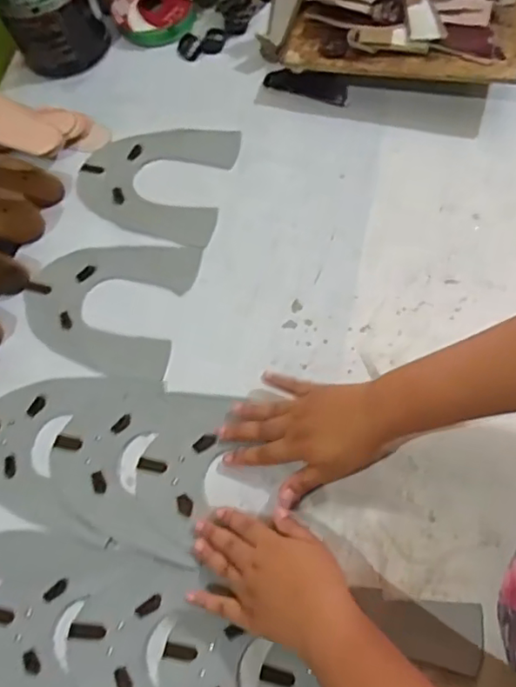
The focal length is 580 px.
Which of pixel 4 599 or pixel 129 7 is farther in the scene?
pixel 129 7

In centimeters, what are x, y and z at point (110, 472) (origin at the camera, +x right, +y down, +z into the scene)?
(-12.6, 11.9, 53.6)

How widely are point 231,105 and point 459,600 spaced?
0.585m

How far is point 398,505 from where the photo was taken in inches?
18.69

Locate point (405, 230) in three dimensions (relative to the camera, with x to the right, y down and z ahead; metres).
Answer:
(0.159, -0.115, 0.602)

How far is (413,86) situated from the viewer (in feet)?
2.204

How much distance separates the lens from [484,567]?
1.436 feet

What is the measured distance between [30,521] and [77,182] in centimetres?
36.8

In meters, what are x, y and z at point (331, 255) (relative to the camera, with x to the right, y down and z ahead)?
(0.080, -0.087, 0.600)

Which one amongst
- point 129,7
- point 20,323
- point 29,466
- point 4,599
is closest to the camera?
point 4,599

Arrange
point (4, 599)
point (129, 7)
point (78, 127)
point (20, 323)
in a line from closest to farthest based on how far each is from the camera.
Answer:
point (4, 599), point (20, 323), point (78, 127), point (129, 7)

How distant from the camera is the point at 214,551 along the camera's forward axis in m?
0.475

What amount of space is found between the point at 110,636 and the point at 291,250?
1.279 ft

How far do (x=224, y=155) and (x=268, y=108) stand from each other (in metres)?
0.084

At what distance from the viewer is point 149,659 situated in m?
0.459

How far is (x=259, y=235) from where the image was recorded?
627mm

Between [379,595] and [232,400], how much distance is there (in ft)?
0.716

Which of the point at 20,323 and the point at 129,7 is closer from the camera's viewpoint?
the point at 20,323

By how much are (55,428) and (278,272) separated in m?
0.259

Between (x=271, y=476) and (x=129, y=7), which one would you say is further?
(x=129, y=7)

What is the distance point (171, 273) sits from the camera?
620 mm

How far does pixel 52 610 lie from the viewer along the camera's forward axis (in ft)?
1.596

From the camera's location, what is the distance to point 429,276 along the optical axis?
57.2 centimetres
